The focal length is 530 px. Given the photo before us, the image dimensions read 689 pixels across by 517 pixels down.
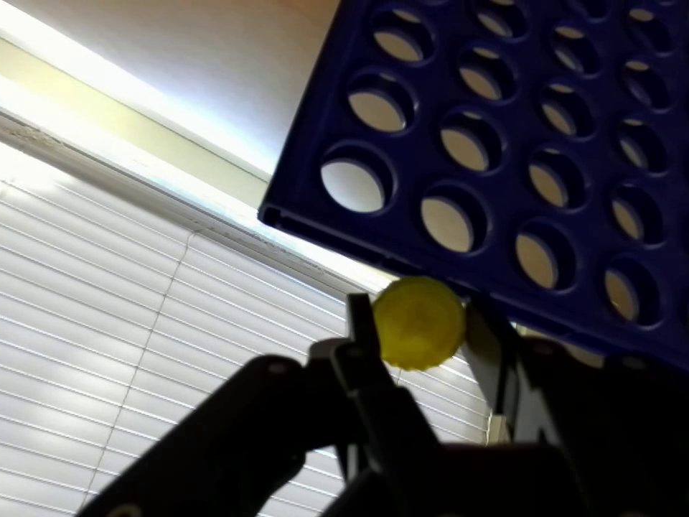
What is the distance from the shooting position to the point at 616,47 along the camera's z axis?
0.22 metres

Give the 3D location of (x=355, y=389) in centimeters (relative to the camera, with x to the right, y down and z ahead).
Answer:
(0.2, 2.6, 10.5)

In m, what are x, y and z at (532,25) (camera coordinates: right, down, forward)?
(0.072, -0.090, 0.206)

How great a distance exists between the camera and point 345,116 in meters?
0.16

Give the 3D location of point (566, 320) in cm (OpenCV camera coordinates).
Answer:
(6.7, 1.9, 16.2)

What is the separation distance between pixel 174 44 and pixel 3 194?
0.768ft

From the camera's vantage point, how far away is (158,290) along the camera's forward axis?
0.58 m

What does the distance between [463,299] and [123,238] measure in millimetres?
499

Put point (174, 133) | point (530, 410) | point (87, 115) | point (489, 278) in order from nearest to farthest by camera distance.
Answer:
1. point (530, 410)
2. point (489, 278)
3. point (87, 115)
4. point (174, 133)

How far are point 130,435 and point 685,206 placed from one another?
1.710 ft

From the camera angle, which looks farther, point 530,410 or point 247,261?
point 247,261

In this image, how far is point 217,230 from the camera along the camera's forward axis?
0.63 m

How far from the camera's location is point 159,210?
0.60 m

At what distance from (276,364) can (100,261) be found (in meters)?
0.51

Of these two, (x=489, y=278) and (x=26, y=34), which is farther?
(x=26, y=34)

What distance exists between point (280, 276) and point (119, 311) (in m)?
0.19

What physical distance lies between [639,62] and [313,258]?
50.9 cm

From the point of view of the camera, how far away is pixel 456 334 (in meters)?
0.15

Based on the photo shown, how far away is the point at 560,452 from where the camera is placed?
0.290 feet

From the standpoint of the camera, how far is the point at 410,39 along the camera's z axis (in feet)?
0.62

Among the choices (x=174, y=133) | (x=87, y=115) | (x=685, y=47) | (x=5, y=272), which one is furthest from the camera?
(x=174, y=133)

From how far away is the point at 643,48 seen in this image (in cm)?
22.5

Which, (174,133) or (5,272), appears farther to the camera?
(174,133)
